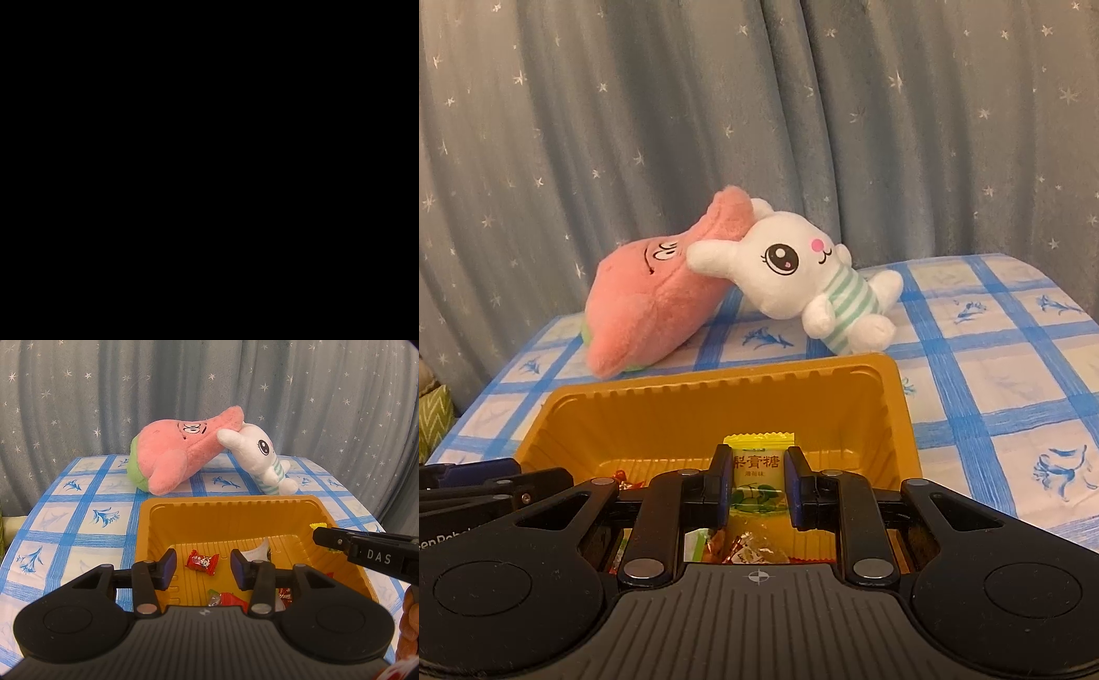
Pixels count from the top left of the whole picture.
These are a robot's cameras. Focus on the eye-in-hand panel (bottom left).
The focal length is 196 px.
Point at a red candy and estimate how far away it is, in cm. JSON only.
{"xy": [201, 562], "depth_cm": 23.5}
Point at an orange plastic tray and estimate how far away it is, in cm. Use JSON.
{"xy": [230, 507], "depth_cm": 25.8}
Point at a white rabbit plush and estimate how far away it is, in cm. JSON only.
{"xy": [264, 457], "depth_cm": 32.2}
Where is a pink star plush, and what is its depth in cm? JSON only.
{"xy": [178, 454], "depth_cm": 31.1}
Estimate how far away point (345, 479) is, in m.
0.848
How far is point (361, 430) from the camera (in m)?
0.663
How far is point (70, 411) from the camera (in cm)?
42.7
